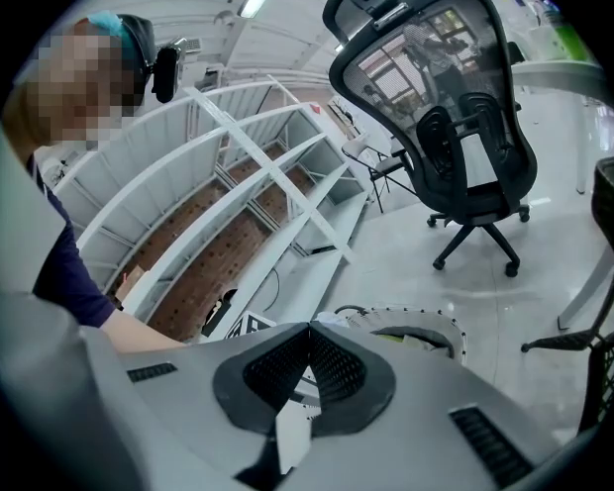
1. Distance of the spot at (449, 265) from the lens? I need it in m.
0.611 m
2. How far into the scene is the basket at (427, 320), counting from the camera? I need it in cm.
28.6 cm
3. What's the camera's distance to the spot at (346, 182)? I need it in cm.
178.5 cm
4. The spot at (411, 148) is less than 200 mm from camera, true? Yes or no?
no
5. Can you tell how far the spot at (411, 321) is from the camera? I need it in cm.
32.5 cm
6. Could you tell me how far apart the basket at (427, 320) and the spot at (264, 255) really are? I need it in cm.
93.8 cm
